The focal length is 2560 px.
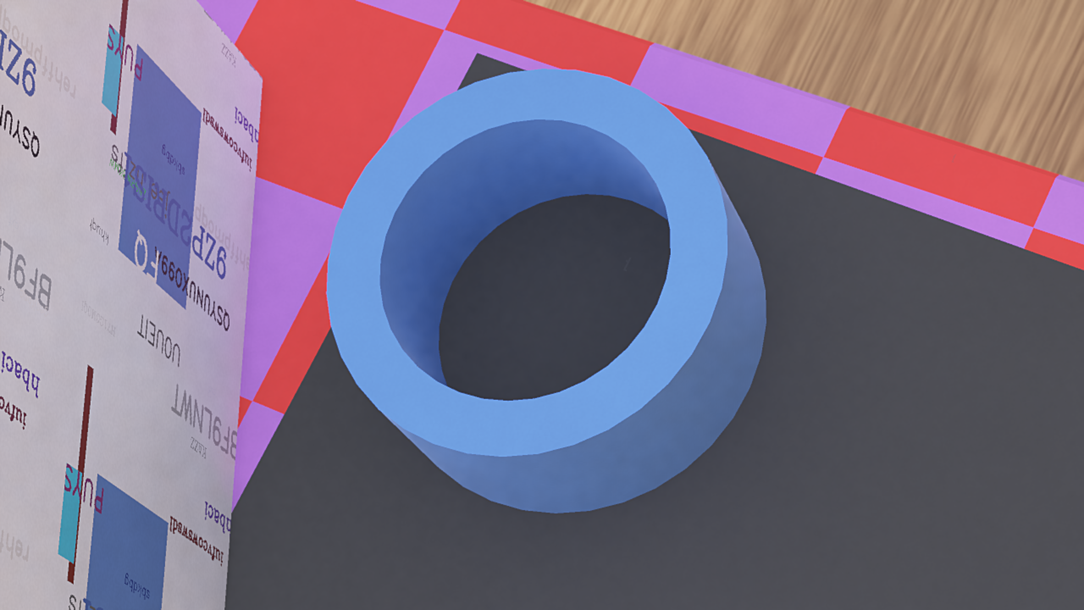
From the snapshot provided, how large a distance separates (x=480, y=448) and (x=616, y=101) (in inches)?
3.79

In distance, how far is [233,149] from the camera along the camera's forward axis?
712 mm

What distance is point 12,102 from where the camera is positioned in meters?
0.58

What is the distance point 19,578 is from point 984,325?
0.25m

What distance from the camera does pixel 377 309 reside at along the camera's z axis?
64.6 centimetres

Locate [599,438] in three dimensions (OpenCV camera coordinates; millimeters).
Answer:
(14, 32, 619)

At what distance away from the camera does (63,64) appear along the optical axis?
2.007 ft

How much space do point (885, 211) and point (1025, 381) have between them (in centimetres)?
6.1

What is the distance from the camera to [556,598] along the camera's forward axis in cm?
65.6

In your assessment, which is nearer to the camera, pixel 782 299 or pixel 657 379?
pixel 657 379

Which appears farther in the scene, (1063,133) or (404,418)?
(1063,133)

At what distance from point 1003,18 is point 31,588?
1.10 meters

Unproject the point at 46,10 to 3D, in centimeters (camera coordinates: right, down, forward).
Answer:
(-11.7, -7.0, 60.5)

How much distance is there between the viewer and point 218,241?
0.70 meters

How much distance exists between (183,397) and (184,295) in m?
0.03

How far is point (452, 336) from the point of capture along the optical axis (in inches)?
27.21

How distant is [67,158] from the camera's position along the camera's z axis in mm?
610

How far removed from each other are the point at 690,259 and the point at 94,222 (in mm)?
146

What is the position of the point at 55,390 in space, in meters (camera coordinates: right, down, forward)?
(-0.113, 0.020, 0.594)

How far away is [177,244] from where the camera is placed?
0.67 m

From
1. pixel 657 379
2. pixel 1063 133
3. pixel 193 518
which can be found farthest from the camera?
pixel 1063 133

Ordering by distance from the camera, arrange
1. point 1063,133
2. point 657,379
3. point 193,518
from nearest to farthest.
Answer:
point 657,379
point 193,518
point 1063,133
